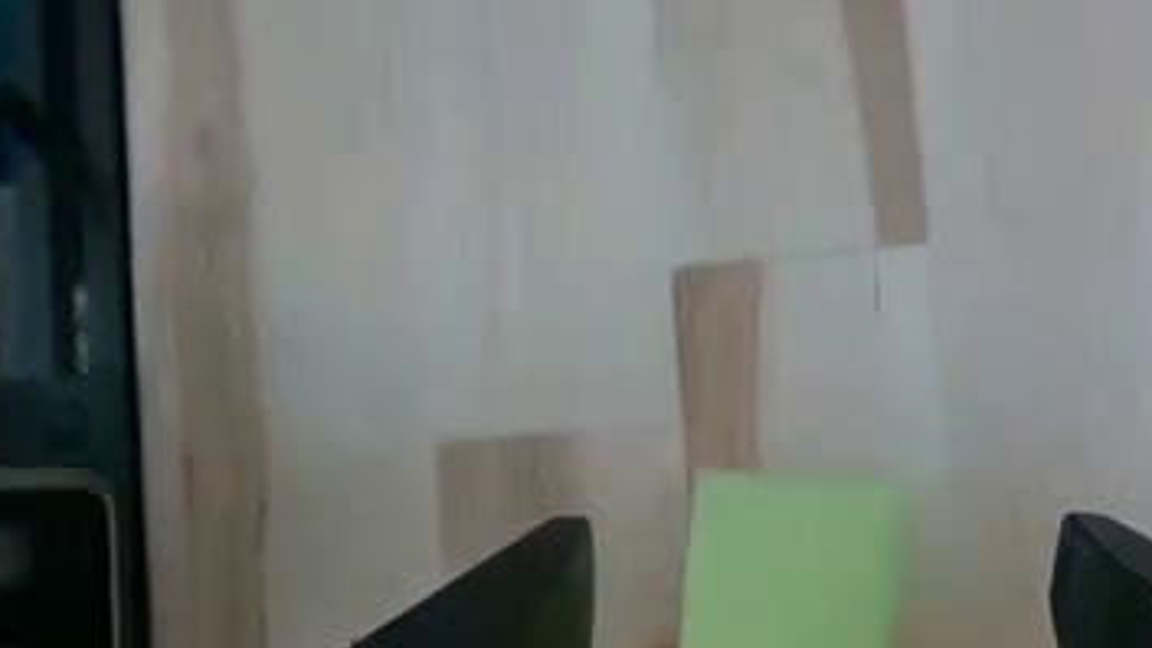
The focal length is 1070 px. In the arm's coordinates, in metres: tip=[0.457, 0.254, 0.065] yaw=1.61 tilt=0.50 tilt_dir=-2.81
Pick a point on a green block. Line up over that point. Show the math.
Green block: at (793, 538)
Where the gripper would land: (846, 553)
Gap right in the picture ≈ -0.007 m
Gap up in the picture ≈ 0.002 m
Picture right, in the arm's axes = (cos(yaw), sin(yaw)) = (cos(1.61), sin(1.61)) = (-0.039, 0.999)
Picture up, in the arm's axes = (-sin(yaw), cos(yaw)) = (-0.999, -0.039)
Move = gap right · picture right + gap up · picture up = -0.007 · (-0.039, 0.999) + 0.002 · (-0.999, -0.039) = (-0.002, -0.007) m
New position = tip + move = (0.457, 0.254) + (-0.002, -0.007) = (0.455, 0.247) m
Distance to move = √((-0.002)² + (-0.007)²) = 0.007 m
Lined up before the move (within 0.02 m)? 0.007 < 0.02, so yes
